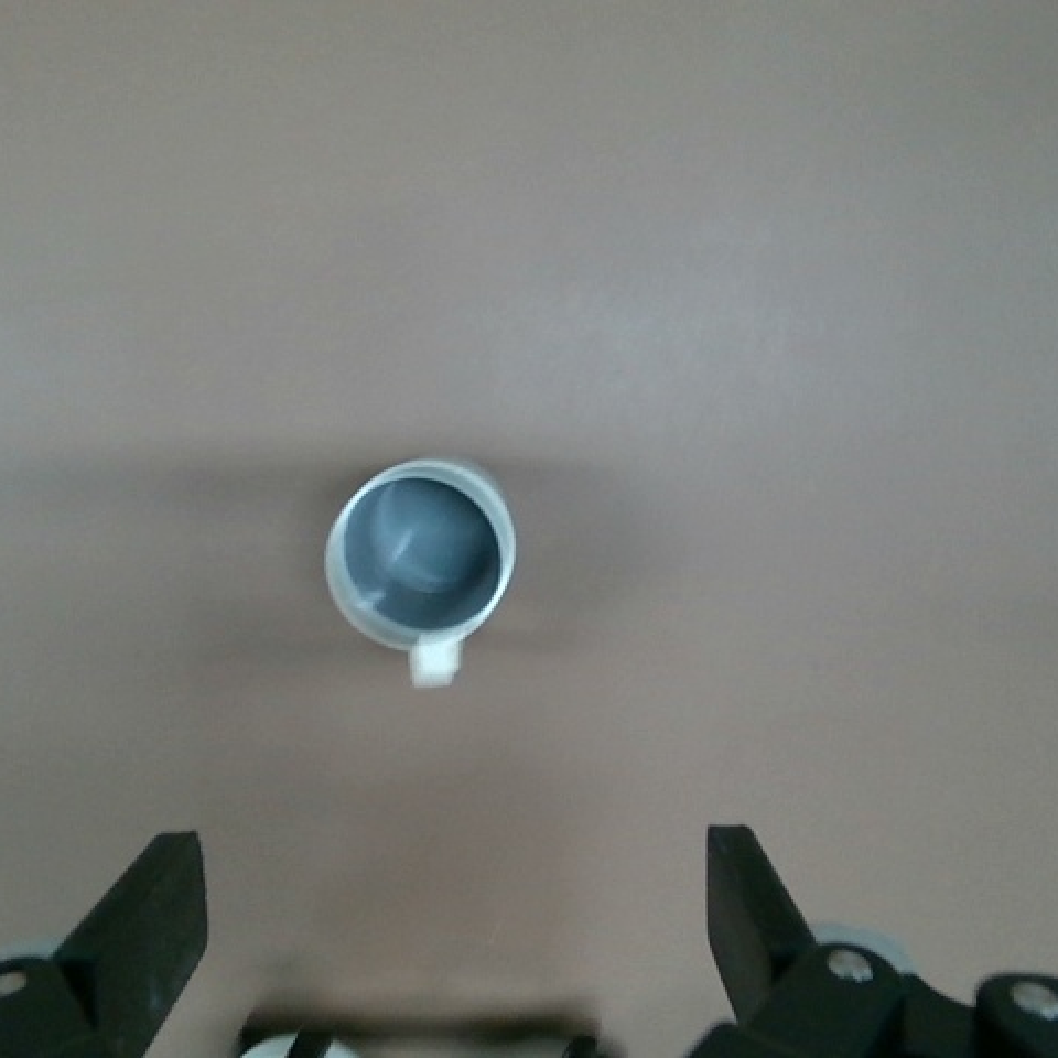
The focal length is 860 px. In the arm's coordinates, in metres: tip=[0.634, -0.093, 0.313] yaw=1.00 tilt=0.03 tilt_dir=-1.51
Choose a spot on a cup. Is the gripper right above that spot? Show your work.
Cup: pixel (422, 549)
Where the gripper would land: (495, 589)
Offset right in the image ≈ -0.041 m
Offset up in the image ≈ 0.012 m
Image right, in the arm's axes = (cos(yaw), sin(yaw)) = (cos(1.00), sin(1.00)) = (0.540, 0.841)
Image up, in the arm's axes = (-sin(yaw), cos(yaw)) = (-0.841, 0.540)
Move = offset right · image right + offset up · image up = -0.041 · (0.540, 0.841) + 0.012 · (-0.841, 0.540) = (-0.032, -0.028) m
Goal = tip + move = (0.634, -0.093) + (-0.032, -0.028) = (0.602, -0.121) m
Length of the move = √((-0.032)² + (-0.028)²) = 0.043 m
Lined up (within 0.02 m)? 0.043 ≥ 0.02, so no
